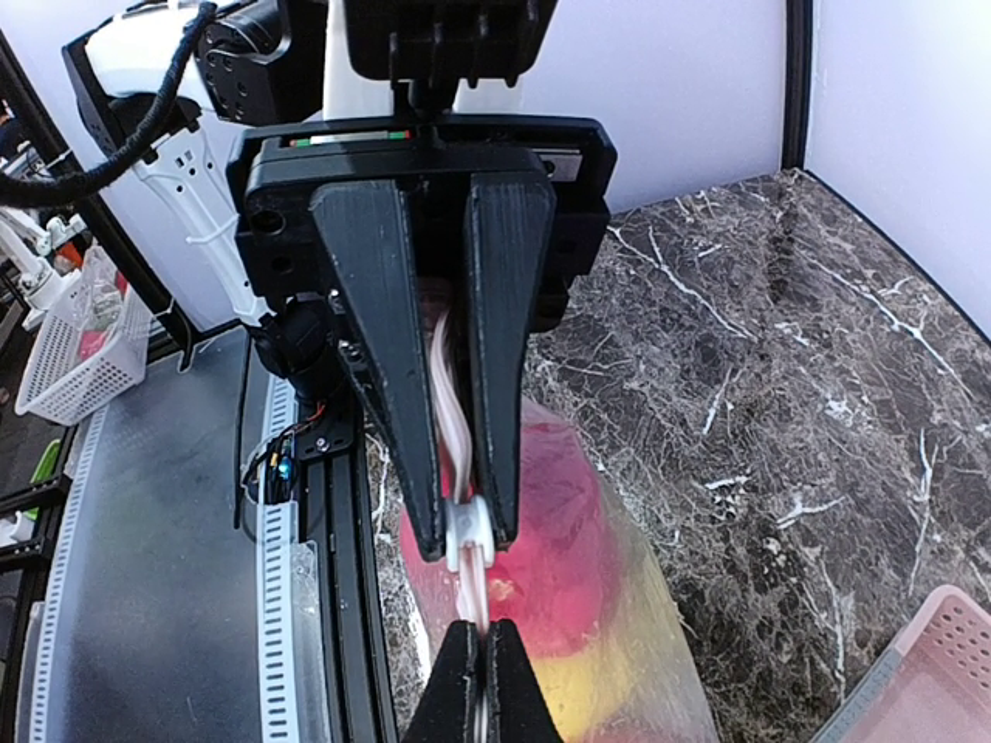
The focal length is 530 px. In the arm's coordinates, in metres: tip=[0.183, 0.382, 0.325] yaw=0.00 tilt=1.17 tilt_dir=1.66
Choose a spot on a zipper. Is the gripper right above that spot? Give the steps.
Zipper: pixel (473, 596)
Going straight down, the gripper lands at: (576, 722)
Error right in the picture ≈ 0.000 m
Error up in the picture ≈ 0.007 m
Picture right, in the arm's axes = (cos(yaw), sin(yaw)) = (cos(0.00), sin(0.00)) = (1.000, 0.000)
Picture up, in the arm's axes = (-sin(yaw), cos(yaw)) = (0.000, 1.000)
Move = error right · picture right + error up · picture up = 0.000 · (1.000, 0.000) + 0.007 · (0.000, 1.000) = (0.000, 0.007) m
Goal = tip + move = (0.183, 0.382) + (0.000, 0.007) = (0.183, 0.389) m
Distance to move = √(0.000² + 0.007²) = 0.007 m
Lined up (within 0.02 m)? 0.007 < 0.02, so yes
